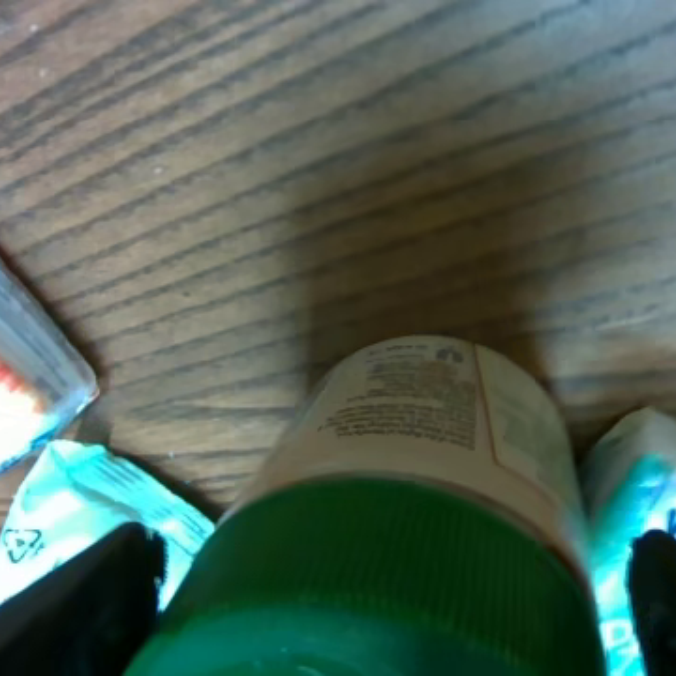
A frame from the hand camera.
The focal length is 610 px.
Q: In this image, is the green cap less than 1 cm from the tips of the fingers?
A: no
